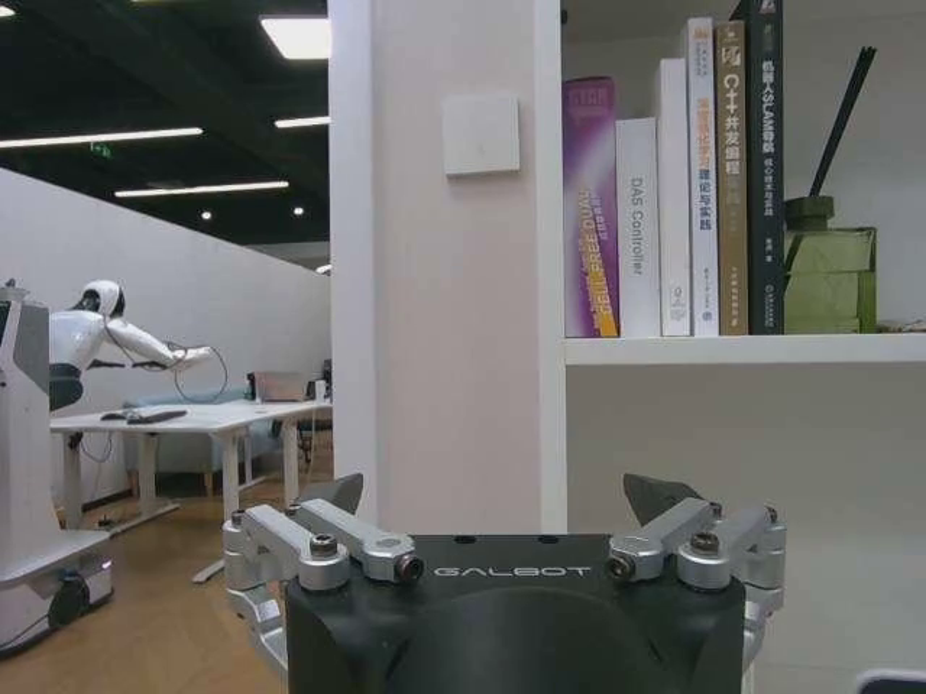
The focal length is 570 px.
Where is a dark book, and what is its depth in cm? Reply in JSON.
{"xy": [757, 49], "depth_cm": 41.4}
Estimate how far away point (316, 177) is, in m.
6.490
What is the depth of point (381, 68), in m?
0.659
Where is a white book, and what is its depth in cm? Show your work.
Pixel: (638, 187)
Edges: (618, 228), (658, 228)
Size in pixels = 658 - 618 = 40 px
Physical size: about 2.9 cm
Depth = focal length * physical size / size in pixels = 570 * 2.9 / 40 = 41.3 cm
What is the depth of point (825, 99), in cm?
57.9
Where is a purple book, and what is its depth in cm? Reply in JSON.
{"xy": [589, 177], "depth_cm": 44.0}
